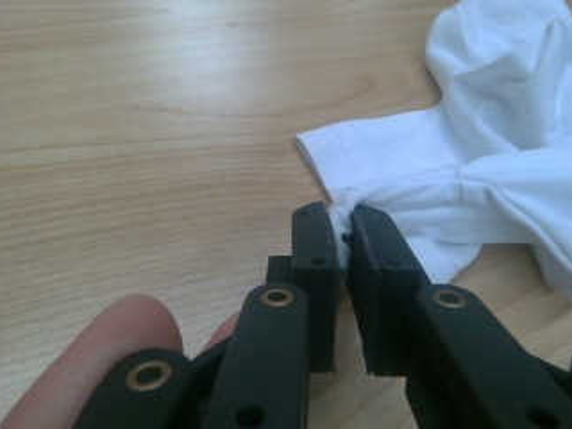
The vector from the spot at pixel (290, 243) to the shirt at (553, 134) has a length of 0.104 metres.
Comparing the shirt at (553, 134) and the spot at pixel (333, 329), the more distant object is the shirt at (553, 134).
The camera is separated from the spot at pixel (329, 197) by 0.117 metres.
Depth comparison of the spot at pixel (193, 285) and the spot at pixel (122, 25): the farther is the spot at pixel (122, 25).
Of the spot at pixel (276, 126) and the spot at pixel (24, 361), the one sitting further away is the spot at pixel (276, 126).
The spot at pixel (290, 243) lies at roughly 0.118 metres from the camera.
